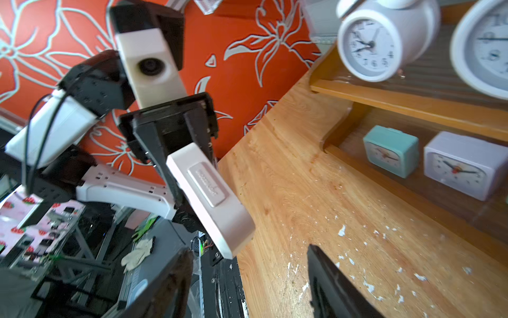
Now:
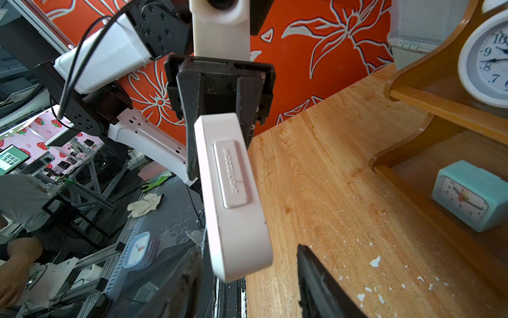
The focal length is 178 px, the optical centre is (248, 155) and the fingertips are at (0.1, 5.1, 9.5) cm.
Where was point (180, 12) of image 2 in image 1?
[109, 74]
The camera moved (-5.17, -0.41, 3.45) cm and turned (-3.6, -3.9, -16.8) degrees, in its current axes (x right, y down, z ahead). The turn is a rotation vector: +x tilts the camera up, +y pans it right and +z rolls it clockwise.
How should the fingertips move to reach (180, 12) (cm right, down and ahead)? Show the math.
Same point in image 1: (109, 74)
Lens distortion: small
Without the rotation = (109, 74) rotated by (3.6, 3.9, 16.8) degrees = (153, 29)
Disparity in x = 153 − 180 = -27 px
Pixels from centre = 153 − 248 = -95 px
Depth = (focal length × move right − pixels from centre × move ahead) ÷ disparity = (178 × (-5.17) − (-95) × 3.45) ÷ (-27) = (-920.26 − (-327.75)) ÷ (-27) = -592.51 ÷ (-27) = 21.9 cm
Right of the camera ≈ -8.4 cm
Down from the camera ≈ -16.4 cm
From the fingertips = (right, down, depth) − fingertips = (-8.4, -16.4, 21.9) − (0.1, 5.1, 9.5) = (-8.5, -21.5, 12.4) cm
Between the fingers? no
